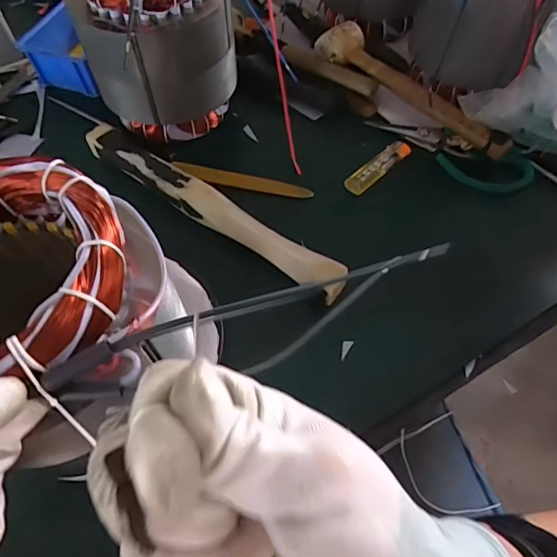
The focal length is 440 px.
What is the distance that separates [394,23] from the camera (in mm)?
629

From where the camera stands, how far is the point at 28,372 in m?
0.179

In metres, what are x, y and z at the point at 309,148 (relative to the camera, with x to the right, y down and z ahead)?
(0.038, -0.162, 0.547)

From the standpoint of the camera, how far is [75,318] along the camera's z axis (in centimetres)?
19.1

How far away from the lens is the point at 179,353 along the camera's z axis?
0.316 metres

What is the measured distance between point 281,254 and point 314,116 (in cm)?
22.9

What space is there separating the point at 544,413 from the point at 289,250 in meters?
1.138

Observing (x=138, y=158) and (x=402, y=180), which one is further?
(x=402, y=180)

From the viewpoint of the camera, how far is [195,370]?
12.8cm

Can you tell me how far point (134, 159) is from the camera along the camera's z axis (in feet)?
1.515

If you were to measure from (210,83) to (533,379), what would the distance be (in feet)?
3.890

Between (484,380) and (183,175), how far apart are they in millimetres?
1095

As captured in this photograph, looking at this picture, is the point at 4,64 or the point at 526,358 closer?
the point at 4,64

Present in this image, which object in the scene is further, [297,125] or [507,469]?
[507,469]

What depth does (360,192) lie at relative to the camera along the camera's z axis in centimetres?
46.3

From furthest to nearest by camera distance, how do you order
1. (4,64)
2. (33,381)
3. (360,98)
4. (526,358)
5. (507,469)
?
1. (526,358)
2. (507,469)
3. (4,64)
4. (360,98)
5. (33,381)

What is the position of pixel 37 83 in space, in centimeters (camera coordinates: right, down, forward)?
(-31.6, -25.6, 57.6)

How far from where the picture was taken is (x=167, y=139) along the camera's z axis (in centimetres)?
50.9

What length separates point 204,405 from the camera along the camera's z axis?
4.95 inches

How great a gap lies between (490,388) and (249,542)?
125.4 centimetres

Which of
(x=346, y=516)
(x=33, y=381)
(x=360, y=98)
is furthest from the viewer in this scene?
(x=360, y=98)

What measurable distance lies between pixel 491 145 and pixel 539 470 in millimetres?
986

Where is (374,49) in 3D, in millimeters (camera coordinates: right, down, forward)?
(137, -326, 625)
